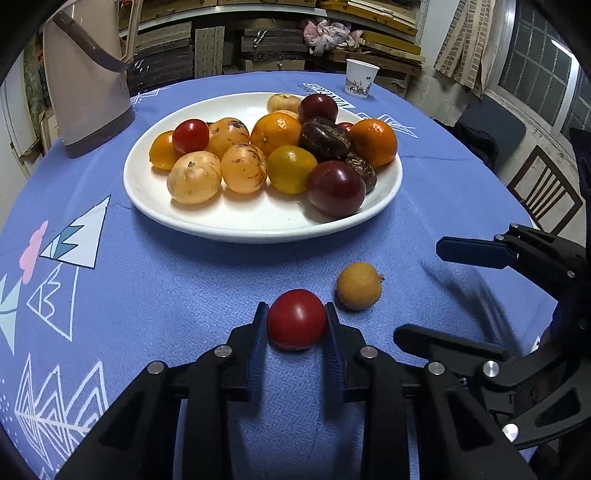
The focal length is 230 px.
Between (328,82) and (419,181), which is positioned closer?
(419,181)

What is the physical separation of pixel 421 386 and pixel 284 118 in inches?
7.75

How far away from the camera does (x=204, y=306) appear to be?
0.415 feet

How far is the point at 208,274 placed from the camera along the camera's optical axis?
13.9cm

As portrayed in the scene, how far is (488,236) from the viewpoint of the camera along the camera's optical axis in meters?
0.192

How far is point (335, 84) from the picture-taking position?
45.1 centimetres

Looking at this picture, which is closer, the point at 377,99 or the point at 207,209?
the point at 207,209

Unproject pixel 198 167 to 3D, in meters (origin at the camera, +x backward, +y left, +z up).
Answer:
(-0.142, 0.068, 0.059)

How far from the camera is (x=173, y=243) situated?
0.149 meters

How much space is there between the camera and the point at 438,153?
286 millimetres

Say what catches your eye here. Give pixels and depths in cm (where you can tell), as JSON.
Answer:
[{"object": "loose red tomato", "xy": [296, 319], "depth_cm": 10.2}, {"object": "wooden chair", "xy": [543, 192]}, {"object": "small yellow-brown fruit", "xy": [359, 285], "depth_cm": 12.1}, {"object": "paper cup", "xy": [361, 78], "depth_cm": 35.9}, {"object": "white plate", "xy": [259, 225]}, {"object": "beige thermos jug", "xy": [85, 78]}]

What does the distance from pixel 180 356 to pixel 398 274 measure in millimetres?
153

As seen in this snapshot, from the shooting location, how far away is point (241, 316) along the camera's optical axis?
12.6cm

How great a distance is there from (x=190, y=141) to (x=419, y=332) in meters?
0.191

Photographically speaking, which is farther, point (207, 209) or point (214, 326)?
point (207, 209)

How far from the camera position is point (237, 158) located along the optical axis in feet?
0.466

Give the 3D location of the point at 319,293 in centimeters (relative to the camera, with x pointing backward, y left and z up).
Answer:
(-14.0, -1.5, -2.6)

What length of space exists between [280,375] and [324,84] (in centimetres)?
57.1
